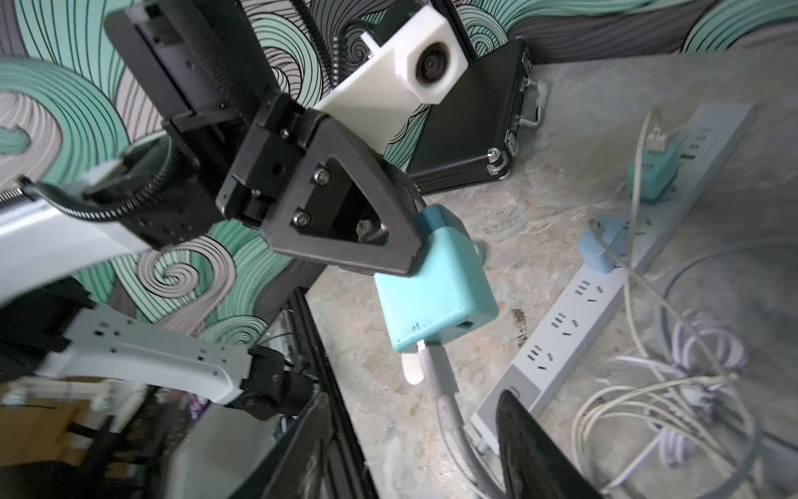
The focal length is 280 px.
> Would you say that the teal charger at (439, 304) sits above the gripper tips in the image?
yes
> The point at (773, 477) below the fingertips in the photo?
yes
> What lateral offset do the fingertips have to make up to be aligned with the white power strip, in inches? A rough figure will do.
right by 7 in
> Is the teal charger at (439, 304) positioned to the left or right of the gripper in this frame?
right
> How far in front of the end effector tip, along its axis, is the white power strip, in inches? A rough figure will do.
approx. 7 in
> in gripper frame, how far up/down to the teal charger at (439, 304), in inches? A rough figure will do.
up by 1 in
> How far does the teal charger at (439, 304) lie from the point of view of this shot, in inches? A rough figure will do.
approx. 4 in
